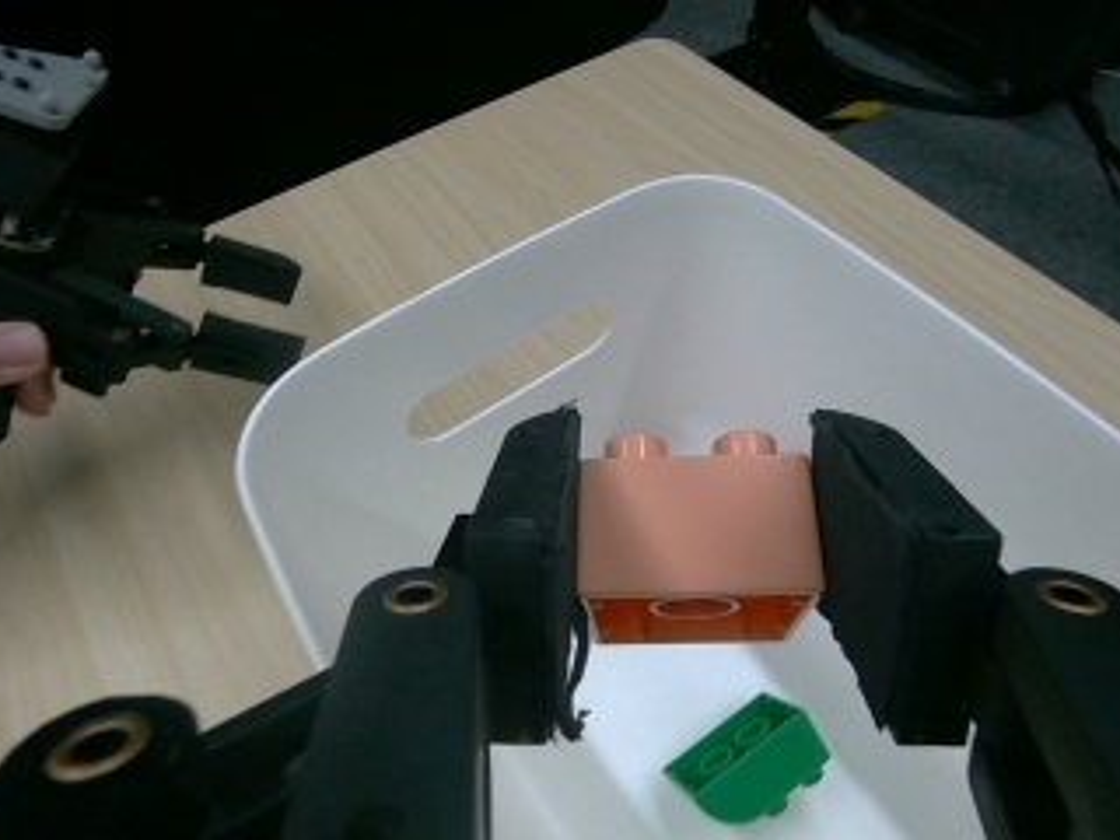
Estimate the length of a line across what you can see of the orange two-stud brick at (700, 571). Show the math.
Real size: about 2.5 cm
Endpoints: (700, 456), (700, 642)
Apparent size = 642 - 456 = 186 px
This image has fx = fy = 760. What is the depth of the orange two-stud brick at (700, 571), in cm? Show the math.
Distance from the camera = focal length * real size / apparent size = 760 * 2.5 / 186 = 10.2 cm
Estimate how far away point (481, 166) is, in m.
0.498
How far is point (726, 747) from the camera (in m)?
0.265
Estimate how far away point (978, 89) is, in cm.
160.0
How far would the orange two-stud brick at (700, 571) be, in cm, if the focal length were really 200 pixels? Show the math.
Distance from the camera = focal length * real size / apparent size = 200 * 2.5 / 186 = 2.7 cm
